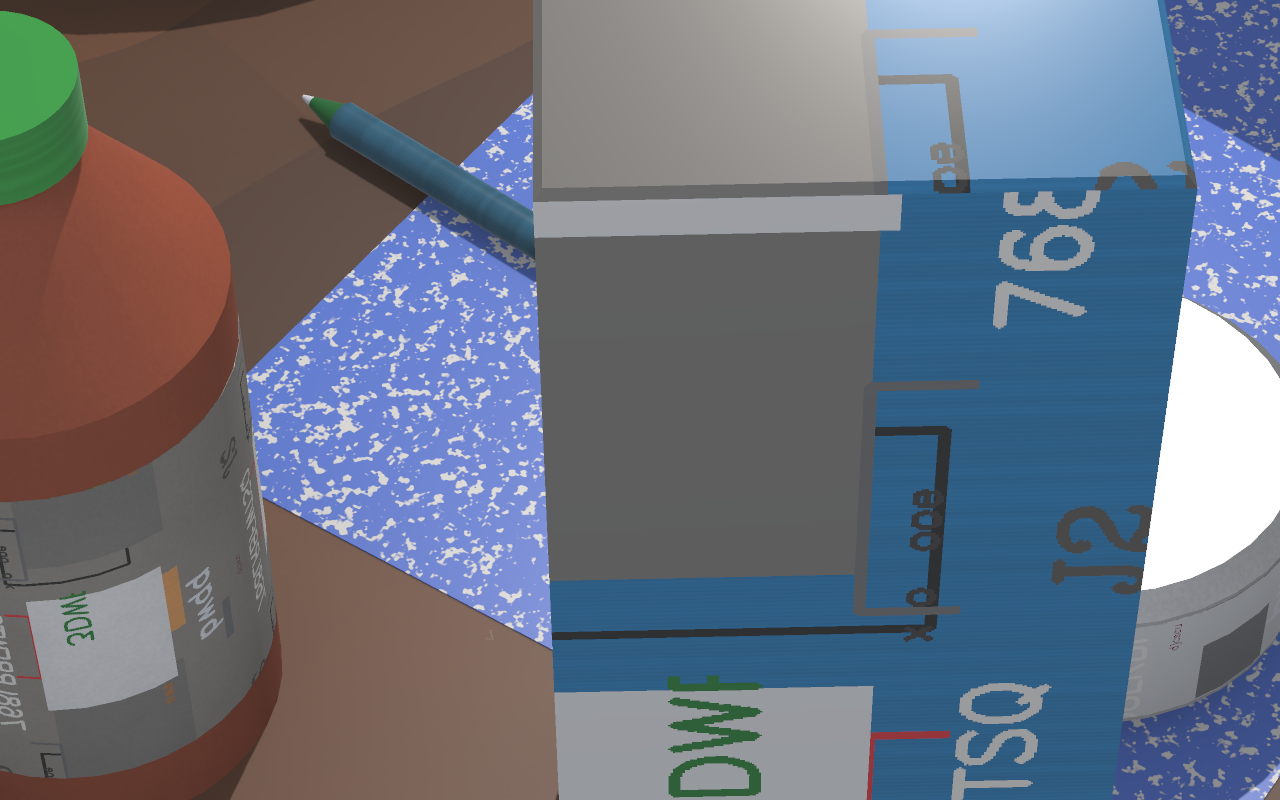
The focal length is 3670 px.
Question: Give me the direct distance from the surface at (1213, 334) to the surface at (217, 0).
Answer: approx 24.0 cm

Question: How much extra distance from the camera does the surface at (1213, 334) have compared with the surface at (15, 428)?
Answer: Just about 10.4 cm.

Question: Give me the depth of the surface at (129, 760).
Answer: Close to 62.6 cm.

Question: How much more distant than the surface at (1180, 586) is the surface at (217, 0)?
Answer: by 15.8 cm

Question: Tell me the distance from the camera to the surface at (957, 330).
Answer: That's 31.5 cm.

